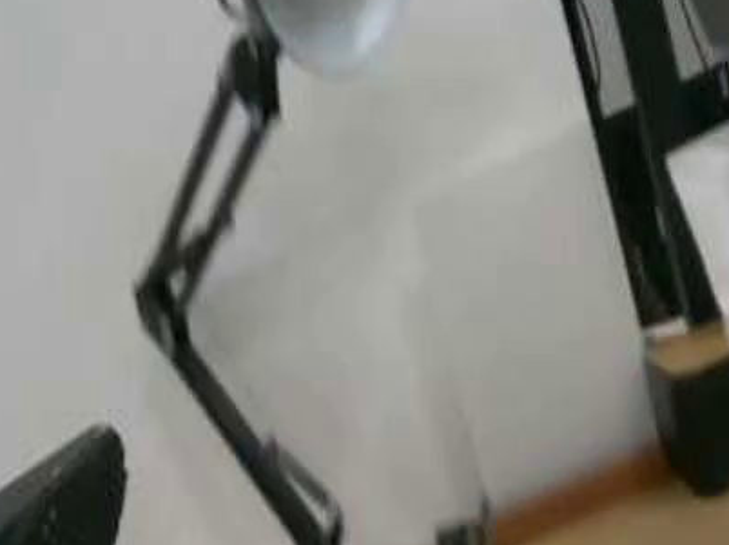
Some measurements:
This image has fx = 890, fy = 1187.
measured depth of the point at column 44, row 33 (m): 0.78
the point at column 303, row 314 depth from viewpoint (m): 0.80
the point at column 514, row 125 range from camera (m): 0.76
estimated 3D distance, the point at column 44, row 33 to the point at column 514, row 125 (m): 0.41
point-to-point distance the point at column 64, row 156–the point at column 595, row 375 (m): 0.49
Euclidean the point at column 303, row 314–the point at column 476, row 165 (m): 0.18
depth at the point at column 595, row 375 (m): 0.77
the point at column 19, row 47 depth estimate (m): 0.78
